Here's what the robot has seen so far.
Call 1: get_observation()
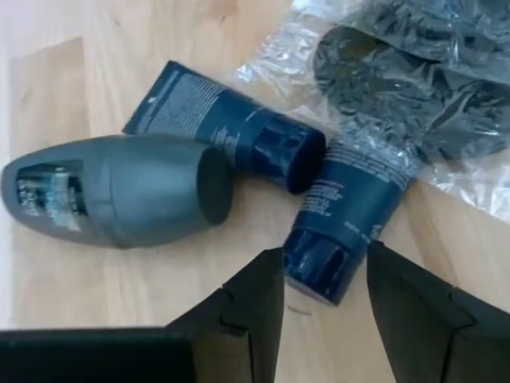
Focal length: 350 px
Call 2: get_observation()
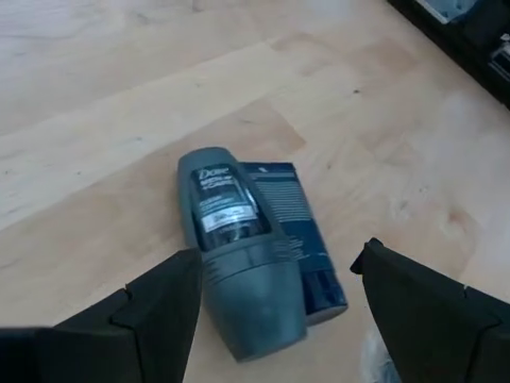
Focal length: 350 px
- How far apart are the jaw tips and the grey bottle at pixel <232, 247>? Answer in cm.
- 4 cm.
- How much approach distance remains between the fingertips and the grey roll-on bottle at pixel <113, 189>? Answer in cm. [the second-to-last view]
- 2 cm.
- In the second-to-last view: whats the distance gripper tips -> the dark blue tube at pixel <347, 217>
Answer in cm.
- 2 cm.
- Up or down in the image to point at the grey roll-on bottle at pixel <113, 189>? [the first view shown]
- Up.
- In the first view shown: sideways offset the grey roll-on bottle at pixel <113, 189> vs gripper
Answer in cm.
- Left: 7 cm.
